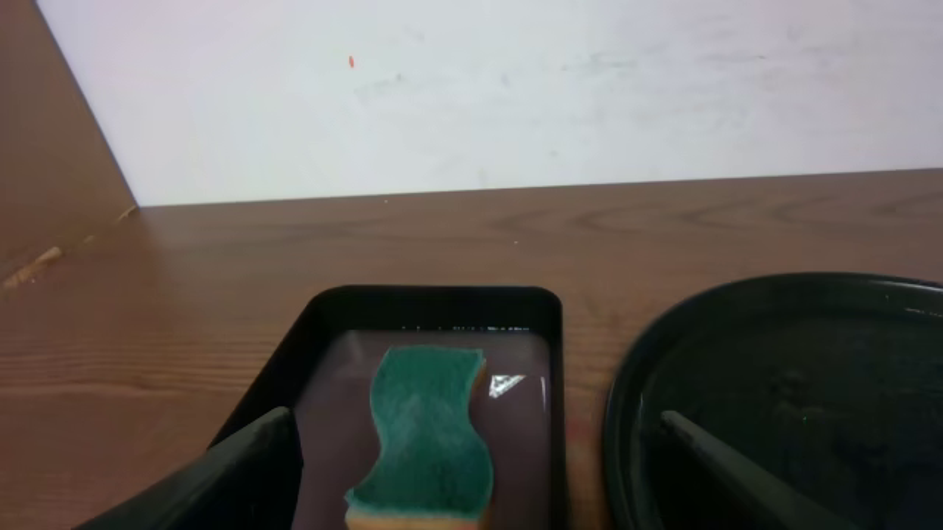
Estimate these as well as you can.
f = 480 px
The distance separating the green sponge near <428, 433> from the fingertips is 7.1 in.
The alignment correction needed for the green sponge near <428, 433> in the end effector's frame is 1.0 in to the left and 5.0 in down.
